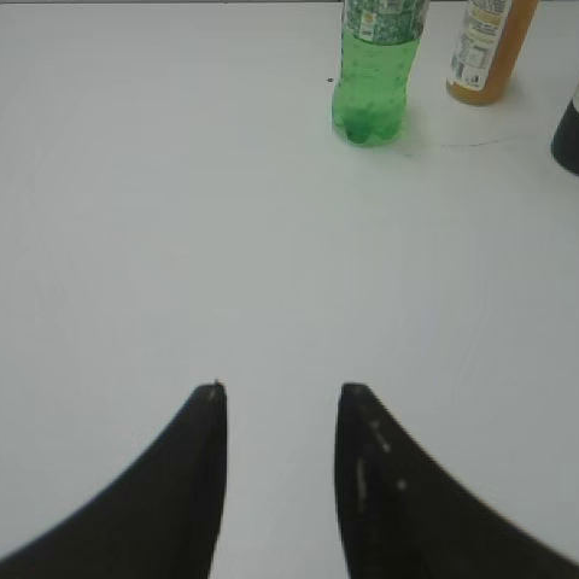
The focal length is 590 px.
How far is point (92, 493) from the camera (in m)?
0.286
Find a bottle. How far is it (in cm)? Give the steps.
Pixel: (380, 29)
Edge pixels: (342, 64), (406, 74)
Size in pixels = √((406 − 342)² + (74 − 64)²) = 65 px
True size ≈ 4.6 cm
Distance = focal length × true size ÷ size in pixels = 590 × 4.6 ÷ 65 = 41.8 cm
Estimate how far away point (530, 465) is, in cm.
30.6
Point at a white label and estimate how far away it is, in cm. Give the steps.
Pixel: (485, 18)
Edge pixels: (459, 35), (497, 47)
Size in pixels = √((497 − 459)² + (47 − 35)²) = 40 px
True size ≈ 3.1 cm
Distance = focal length × true size ÷ size in pixels = 590 × 3.1 ÷ 40 = 45.7 cm
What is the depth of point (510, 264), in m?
0.392
